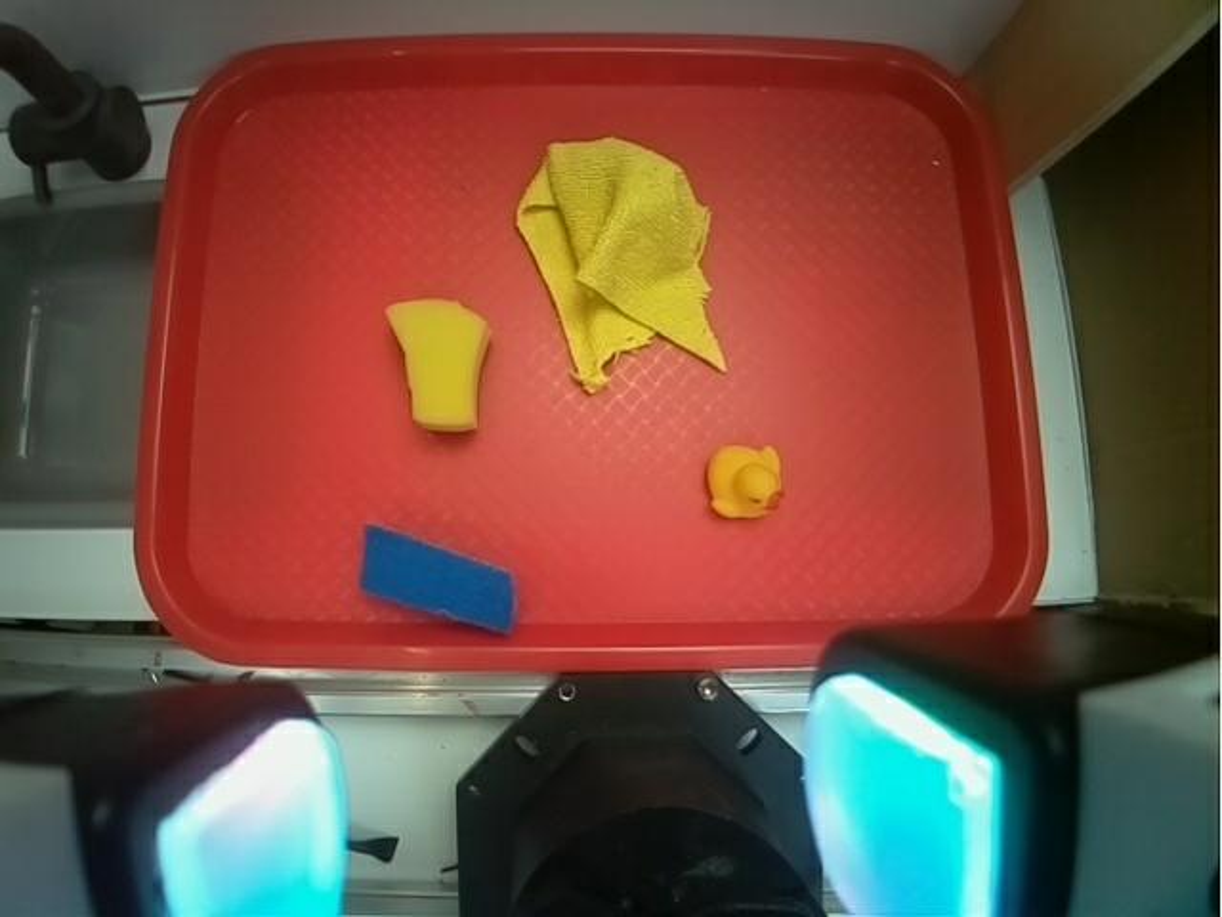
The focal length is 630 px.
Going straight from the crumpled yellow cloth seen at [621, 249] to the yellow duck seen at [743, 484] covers 0.113 metres.
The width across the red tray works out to 0.407 metres.
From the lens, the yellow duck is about 0.266 metres away.
